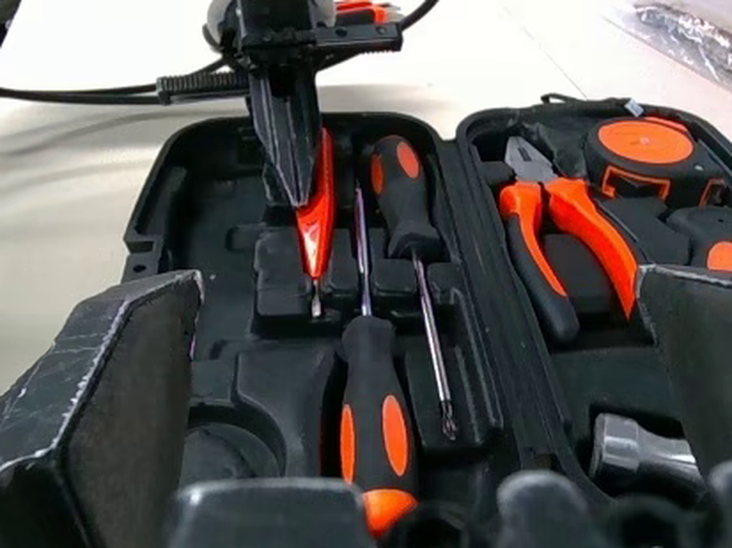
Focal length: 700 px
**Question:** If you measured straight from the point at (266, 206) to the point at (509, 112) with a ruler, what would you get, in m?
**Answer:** 0.144 metres

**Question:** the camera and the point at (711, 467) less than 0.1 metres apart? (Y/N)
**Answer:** Y

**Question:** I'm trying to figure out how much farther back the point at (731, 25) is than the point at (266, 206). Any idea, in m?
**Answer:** 0.164 metres

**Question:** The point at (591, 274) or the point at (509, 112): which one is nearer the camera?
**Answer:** the point at (591, 274)

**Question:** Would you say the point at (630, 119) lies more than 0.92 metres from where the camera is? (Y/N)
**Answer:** N

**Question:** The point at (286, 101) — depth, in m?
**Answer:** 0.320 metres

